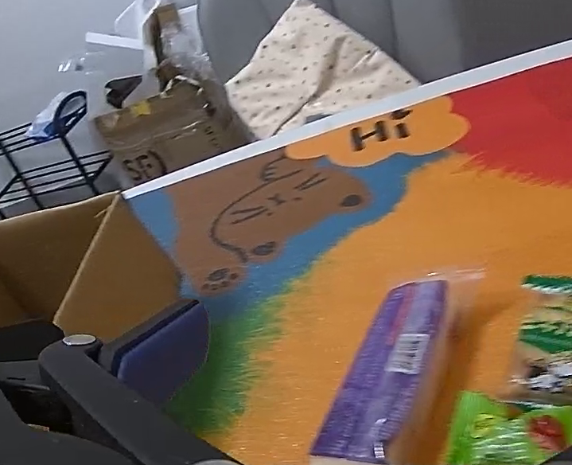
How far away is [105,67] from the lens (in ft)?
5.79

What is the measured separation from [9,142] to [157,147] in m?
0.84

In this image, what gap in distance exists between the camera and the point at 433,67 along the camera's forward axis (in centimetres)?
97.1

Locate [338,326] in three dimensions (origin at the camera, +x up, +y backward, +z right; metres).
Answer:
(-0.056, -0.351, 0.030)

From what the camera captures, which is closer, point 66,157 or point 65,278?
point 65,278

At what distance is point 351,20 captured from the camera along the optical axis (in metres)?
1.04

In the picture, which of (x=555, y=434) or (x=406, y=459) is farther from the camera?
(x=406, y=459)

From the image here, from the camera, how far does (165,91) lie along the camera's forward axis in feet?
5.93

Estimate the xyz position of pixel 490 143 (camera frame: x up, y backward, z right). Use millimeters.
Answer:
(66, -426, 153)

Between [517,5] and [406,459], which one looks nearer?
[406,459]

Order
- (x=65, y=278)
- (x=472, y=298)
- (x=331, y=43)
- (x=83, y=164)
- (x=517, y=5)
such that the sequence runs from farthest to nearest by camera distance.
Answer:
(x=83, y=164), (x=517, y=5), (x=331, y=43), (x=65, y=278), (x=472, y=298)

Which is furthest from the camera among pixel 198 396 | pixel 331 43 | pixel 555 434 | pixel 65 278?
pixel 331 43

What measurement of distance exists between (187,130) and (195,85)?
0.493 feet

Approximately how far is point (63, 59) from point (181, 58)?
23.58 inches

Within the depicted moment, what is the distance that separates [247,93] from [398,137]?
1.958 feet

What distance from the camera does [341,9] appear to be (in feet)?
3.42

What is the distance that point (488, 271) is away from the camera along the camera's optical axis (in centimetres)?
33.3

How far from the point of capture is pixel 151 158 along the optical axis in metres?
1.92

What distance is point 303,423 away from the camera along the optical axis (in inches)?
12.08

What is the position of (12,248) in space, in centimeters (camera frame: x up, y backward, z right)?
(-1.7, -41.2, -20.6)

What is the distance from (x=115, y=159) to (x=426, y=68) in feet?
4.15

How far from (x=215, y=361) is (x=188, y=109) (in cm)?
151.4

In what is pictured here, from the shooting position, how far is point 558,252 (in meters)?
0.32
